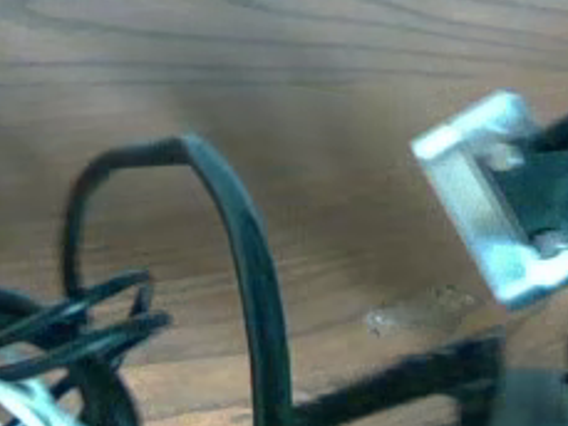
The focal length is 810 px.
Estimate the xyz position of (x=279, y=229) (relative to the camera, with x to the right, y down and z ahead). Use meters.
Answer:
(-0.003, 0.009, 0.433)

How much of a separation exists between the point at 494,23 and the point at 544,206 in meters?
0.485

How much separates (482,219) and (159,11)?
0.339 meters

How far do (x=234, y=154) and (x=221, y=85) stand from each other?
1.70 inches

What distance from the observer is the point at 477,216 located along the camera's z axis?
15.2 cm

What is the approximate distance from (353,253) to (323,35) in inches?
5.76

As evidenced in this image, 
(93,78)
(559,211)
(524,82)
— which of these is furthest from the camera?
(524,82)

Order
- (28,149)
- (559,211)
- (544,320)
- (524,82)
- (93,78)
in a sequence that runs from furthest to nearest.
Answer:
1. (524,82)
2. (544,320)
3. (93,78)
4. (28,149)
5. (559,211)

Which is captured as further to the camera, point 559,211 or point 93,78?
point 93,78

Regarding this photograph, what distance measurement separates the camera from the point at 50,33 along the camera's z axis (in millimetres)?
413

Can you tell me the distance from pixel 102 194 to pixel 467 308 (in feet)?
0.735

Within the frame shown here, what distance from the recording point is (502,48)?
1.945 feet

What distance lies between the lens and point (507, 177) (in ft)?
0.492

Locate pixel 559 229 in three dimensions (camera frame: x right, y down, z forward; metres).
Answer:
(0.051, 0.003, 0.149)

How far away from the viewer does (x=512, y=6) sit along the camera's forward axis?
24.39 inches

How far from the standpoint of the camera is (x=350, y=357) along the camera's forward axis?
42.4cm

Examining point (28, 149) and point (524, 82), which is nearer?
point (28, 149)

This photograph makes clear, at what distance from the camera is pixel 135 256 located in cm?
38.7

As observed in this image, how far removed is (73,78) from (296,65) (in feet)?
0.459

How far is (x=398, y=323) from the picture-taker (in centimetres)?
44.8

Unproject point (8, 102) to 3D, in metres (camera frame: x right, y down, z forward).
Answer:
(-0.133, -0.053, 0.386)

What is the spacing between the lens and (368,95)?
50.7 cm

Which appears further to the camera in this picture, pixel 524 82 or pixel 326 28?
pixel 524 82
